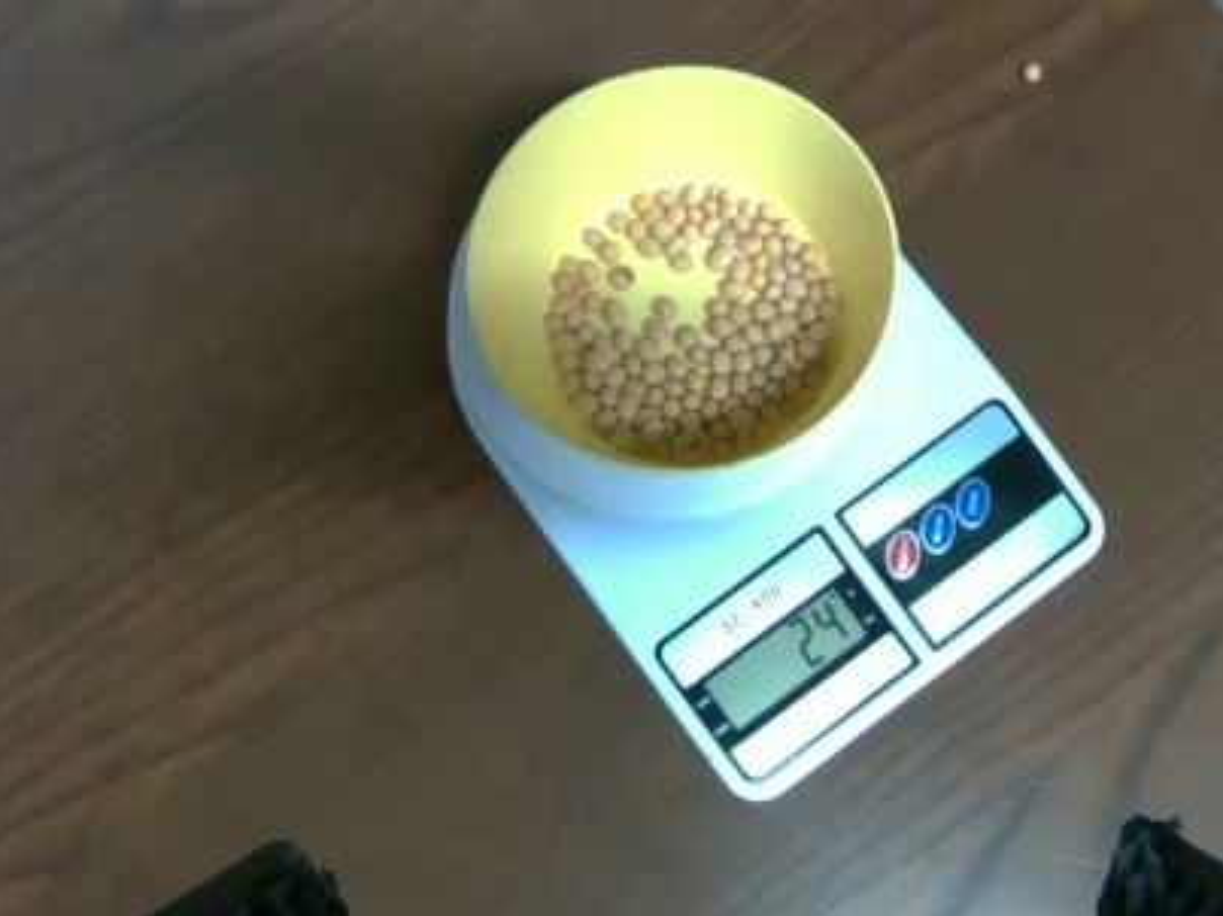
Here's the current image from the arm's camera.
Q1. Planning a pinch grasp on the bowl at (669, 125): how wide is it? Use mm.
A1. 118 mm

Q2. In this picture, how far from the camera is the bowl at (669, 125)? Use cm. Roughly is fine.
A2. 29 cm

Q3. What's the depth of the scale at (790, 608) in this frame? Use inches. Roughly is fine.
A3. 12 in

